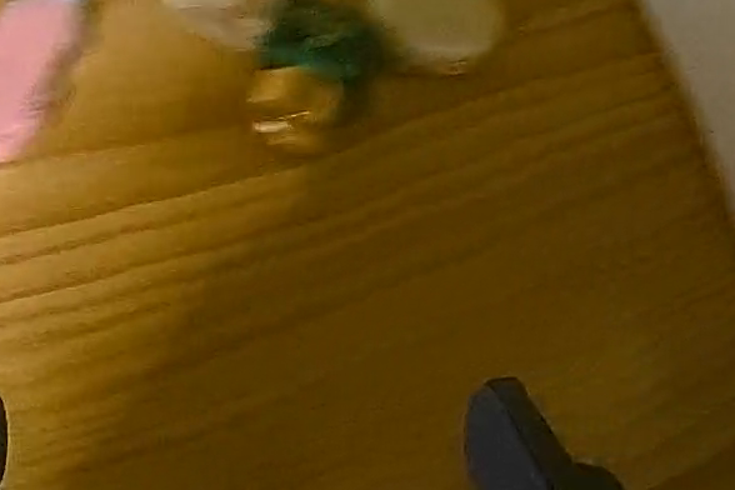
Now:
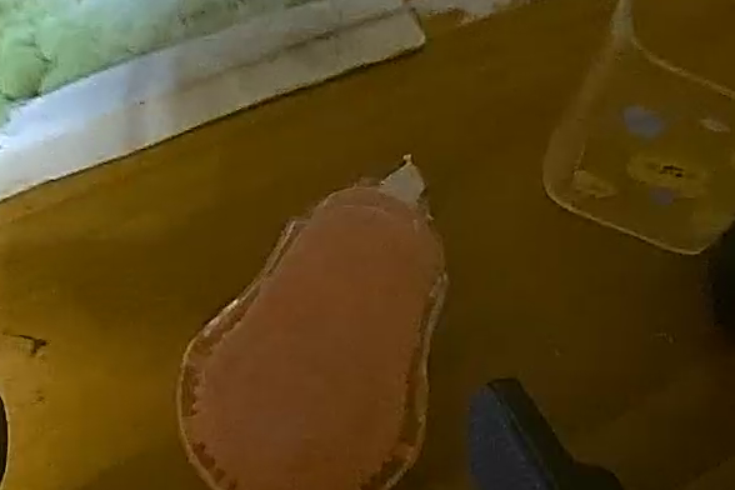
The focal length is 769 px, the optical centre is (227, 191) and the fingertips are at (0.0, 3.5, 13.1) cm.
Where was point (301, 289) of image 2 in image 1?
out of view
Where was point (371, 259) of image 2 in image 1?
[37, 26]
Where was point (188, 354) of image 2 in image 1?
out of view
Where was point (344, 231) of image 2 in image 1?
[27, 13]
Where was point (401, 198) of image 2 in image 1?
out of view
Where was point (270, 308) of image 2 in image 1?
out of view
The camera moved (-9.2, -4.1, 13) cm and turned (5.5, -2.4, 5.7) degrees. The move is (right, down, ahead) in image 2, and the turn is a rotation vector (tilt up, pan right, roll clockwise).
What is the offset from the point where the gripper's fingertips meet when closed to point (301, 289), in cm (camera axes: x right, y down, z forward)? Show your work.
Same point in image 1: out of view, so can't triangulate
Depth by eye ≈ 15.0 cm
Right of the camera = (x - centre x) × depth / focal length = (301 - 227) × 15.0 / 769 = 1.4 cm
Down from the camera = (y - centre y) × depth / focal length = (289 - 191) × 15.0 / 769 = 1.9 cm
From the fingertips = (right, down, depth) - fingertips = (1.4, 1.9, 15.0) - (0.0, 3.5, 13.1) = (1.4, -1.6, 1.9) cm
Between the fingers? no
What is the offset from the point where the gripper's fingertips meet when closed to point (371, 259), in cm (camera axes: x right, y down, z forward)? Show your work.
Same point in image 1: (37, 26)
Lens distortion: small
Corrected for the turn = (37, 26) rotated by (-5.5, 2.4, -5.7) degrees = (62, 120)
Shift in x = 62 - 371 = -309 px
Pixels from centre = 62 - 227 = -165 px
Depth = (focal length × move right - pixels from centre × move ahead) / shift = (769 × (-9.2) - (-165) × 13) / (-309) = (-7074.8 - (-2145)) / (-309) = -4929.8 / (-309) = 16.0 cm
Right of the camera = (x - centre x) × depth / focal length = (371 - 227) × 16.0 / 769 = 3.0 cm
Down from the camera = (y - centre y) × depth / focal length = (259 - 191) × 16.0 / 769 = 1.4 cm
From the fingertips = (right, down, depth) - fingertips = (3.0, 1.4, 16.0) - (0.0, 3.5, 13.1) = (3.0, -2.1, 2.9) cm
Between the fingers? no
